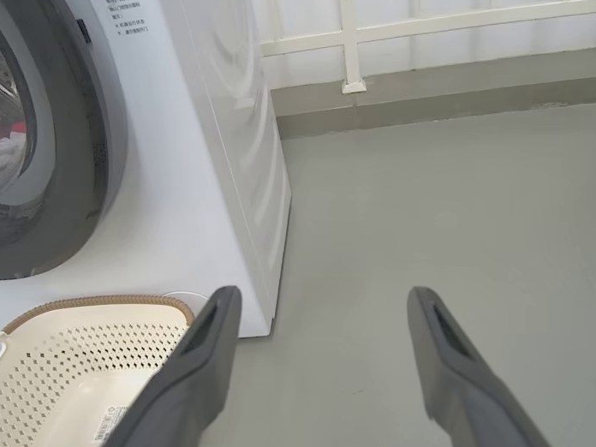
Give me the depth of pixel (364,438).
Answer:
Depth: 0.516m.
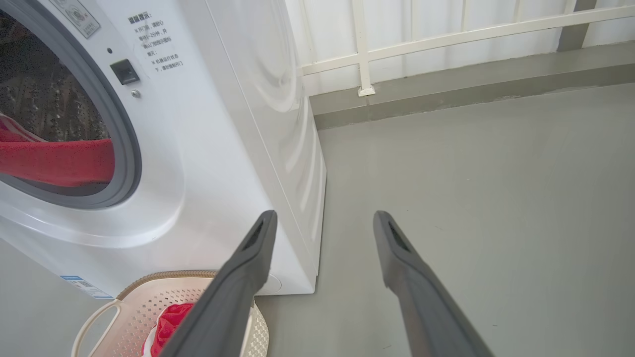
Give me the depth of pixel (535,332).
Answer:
Depth: 0.383m.
